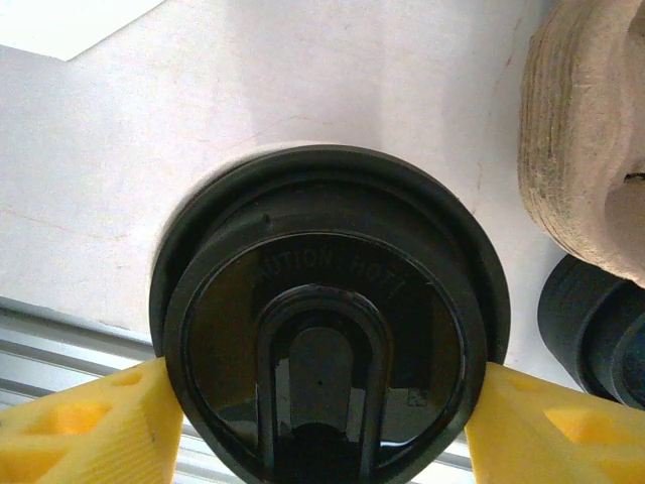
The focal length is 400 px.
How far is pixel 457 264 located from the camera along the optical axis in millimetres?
82

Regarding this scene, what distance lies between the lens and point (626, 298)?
168mm

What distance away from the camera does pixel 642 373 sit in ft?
0.567

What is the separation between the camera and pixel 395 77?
0.608 feet

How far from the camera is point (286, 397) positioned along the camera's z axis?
0.277ft

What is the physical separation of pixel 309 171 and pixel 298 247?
0.020 metres

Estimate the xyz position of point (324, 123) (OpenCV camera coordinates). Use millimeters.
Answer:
(2, -58, 194)

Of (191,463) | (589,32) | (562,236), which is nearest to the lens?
(589,32)

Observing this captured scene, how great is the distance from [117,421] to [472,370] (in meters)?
0.068

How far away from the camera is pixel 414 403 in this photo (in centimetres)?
8.6

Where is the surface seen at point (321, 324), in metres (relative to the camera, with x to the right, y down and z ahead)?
(0.000, 0.017, 0.080)

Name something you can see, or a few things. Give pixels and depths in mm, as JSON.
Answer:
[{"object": "round black lid", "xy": [323, 303], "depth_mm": 78}]

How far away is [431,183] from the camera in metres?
0.087

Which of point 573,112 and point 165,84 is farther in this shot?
point 165,84

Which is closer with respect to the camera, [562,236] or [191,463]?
[562,236]

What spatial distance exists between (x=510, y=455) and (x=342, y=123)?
0.157 meters

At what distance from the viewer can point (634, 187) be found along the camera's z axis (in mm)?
154

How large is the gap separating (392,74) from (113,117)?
14.1cm
